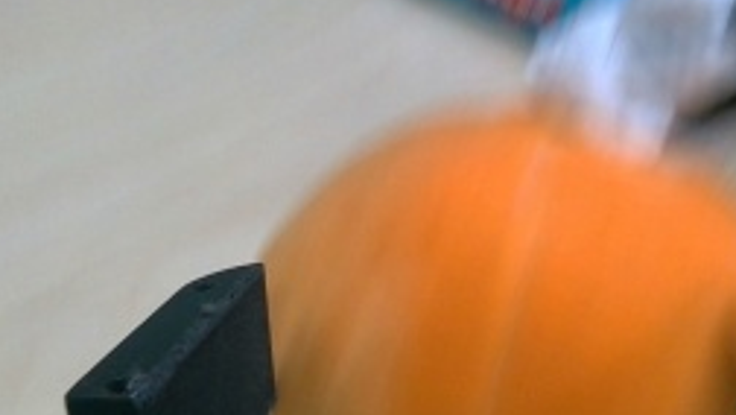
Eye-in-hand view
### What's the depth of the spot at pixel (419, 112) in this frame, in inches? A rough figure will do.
about 12 inches

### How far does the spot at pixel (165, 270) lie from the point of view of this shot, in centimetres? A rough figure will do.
about 22 centimetres

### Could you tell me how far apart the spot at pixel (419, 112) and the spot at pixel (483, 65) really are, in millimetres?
about 58 millimetres

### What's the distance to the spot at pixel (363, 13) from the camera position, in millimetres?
about 365 millimetres

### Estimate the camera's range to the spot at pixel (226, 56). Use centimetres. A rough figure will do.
about 32 centimetres

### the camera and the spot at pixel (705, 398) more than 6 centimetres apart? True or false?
true

